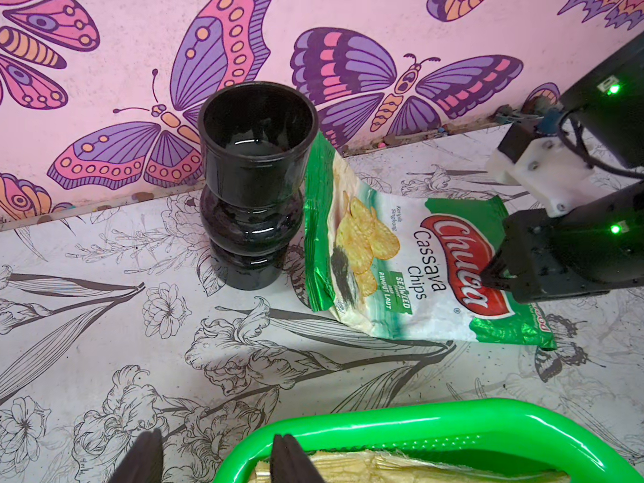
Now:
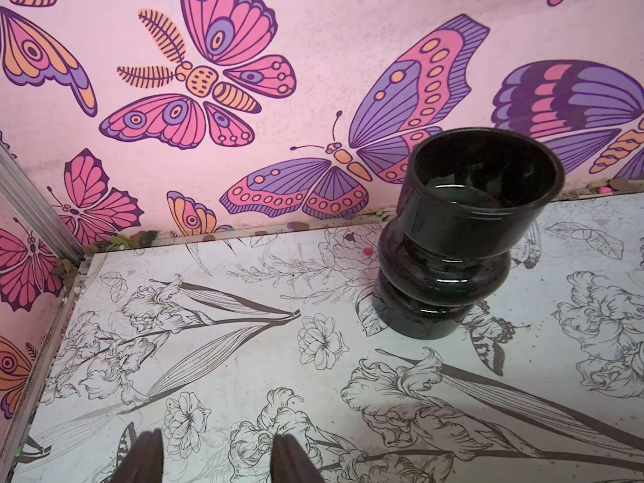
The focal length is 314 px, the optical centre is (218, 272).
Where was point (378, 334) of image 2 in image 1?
[217, 292]
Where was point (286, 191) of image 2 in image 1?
[122, 160]
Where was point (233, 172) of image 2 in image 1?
[55, 140]
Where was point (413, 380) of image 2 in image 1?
[246, 329]
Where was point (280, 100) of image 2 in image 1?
[86, 54]
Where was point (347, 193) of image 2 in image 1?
[184, 159]
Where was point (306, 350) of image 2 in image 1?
[151, 321]
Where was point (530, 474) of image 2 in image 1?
[334, 385]
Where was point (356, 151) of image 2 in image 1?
[182, 113]
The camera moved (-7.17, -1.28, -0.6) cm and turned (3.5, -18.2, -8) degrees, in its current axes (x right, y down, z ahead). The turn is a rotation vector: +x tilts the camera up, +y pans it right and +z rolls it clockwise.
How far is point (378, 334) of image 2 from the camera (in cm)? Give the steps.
Match in image 1: (217, 292)
Lens distortion: small
Corrected for the turn = (217, 292) rotated by (-3.5, 18.2, 8) degrees = (316, 320)
Parallax in x = 316 - 378 = -62 px
Pixels from centre = 316 - 218 = 98 px
Depth = (focal length * move right - pixels from centre * move ahead) / parallax = (314 * (-7.17) - 98 * (-0.6)) / (-62) = (-2251.38 - (-58.8)) / (-62) = -2192.58 / (-62) = 35.4 cm
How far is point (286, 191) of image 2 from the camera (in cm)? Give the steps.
Match in image 1: (122, 160)
Lens distortion: small, but non-square pixels can throw off triangulation
Estimated depth: about 46.2 cm
